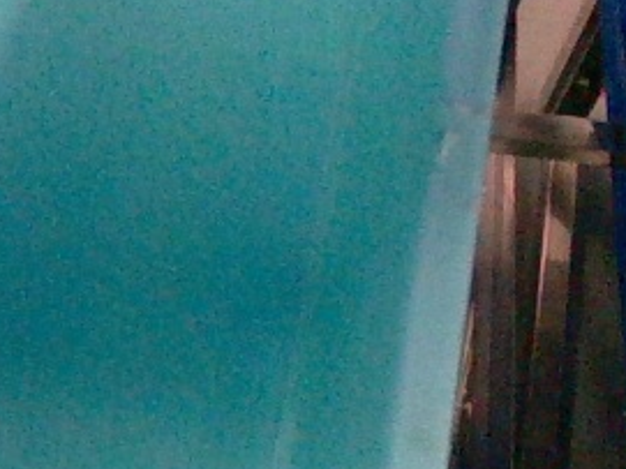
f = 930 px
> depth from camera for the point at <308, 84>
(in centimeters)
17.7 cm
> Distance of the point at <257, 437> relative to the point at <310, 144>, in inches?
2.1 in
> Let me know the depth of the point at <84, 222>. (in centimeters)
16.9 cm
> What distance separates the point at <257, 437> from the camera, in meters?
0.154 m
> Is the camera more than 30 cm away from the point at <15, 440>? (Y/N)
N
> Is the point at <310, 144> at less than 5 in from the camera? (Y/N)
N
